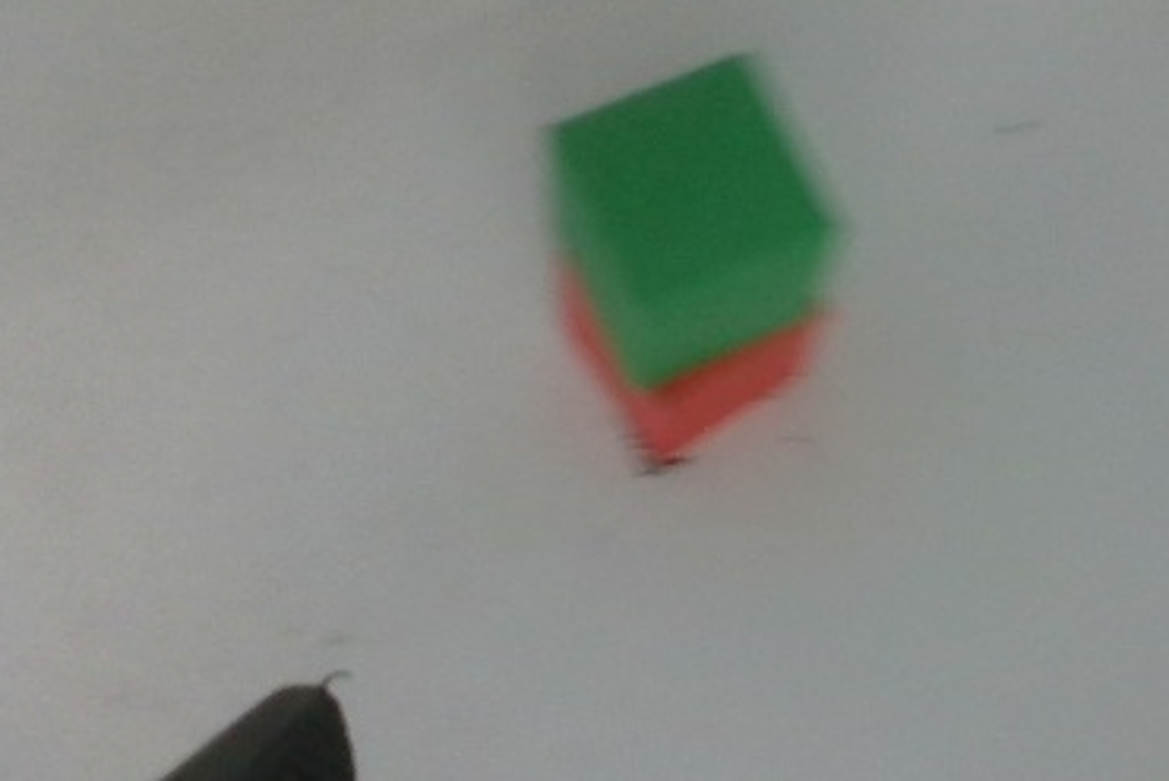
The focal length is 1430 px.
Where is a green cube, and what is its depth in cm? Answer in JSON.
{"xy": [696, 229], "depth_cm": 31.8}
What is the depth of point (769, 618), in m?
0.392
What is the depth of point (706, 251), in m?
0.318
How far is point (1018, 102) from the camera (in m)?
0.455
